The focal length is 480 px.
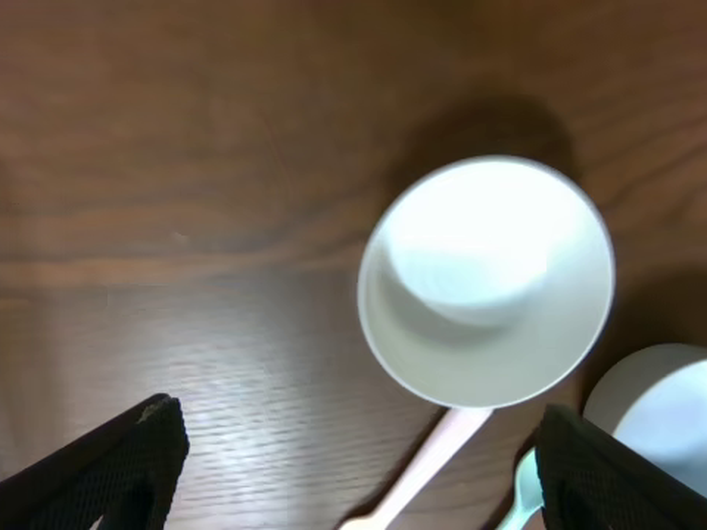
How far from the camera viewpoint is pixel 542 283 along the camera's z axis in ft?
0.87

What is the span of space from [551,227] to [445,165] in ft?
0.21

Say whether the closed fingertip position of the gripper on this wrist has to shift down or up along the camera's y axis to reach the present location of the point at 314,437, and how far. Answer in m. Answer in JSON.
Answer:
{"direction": "down", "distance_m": 0.068}

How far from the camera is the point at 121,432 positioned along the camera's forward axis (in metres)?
0.07

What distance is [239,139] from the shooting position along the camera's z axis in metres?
0.24

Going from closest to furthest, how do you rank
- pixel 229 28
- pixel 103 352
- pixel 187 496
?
pixel 229 28, pixel 103 352, pixel 187 496

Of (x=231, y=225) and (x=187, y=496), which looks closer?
(x=231, y=225)

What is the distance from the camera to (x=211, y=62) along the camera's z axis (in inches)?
9.22

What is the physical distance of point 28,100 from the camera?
23.3 centimetres

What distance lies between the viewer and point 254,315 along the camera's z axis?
10.38 inches

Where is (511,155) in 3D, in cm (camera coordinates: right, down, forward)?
(8.4, -5.8, 25.4)

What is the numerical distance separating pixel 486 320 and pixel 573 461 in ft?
0.64

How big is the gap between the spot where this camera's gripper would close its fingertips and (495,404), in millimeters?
169

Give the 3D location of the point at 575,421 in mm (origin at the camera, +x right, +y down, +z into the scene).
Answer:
(38, 27, 82)

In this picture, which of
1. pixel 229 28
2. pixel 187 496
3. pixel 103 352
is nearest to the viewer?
pixel 229 28

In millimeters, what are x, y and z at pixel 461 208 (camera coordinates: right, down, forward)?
(58, -30, 256)

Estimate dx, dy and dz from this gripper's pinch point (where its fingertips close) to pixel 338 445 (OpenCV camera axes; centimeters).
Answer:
(-0.9, 7.3, 19.0)

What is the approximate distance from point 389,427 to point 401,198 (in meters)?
0.14

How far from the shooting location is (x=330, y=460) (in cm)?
28.7

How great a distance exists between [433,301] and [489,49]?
13.5 cm

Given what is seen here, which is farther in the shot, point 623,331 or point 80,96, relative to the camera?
point 623,331

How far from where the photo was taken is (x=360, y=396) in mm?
279

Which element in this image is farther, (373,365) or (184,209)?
(373,365)

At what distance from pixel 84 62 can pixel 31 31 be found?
0.03 m

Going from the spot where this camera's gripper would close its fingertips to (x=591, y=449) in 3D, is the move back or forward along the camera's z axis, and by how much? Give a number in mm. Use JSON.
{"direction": "back", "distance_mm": 22}

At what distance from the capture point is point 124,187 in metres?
0.24

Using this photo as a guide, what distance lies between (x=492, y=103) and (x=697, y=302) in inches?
6.73
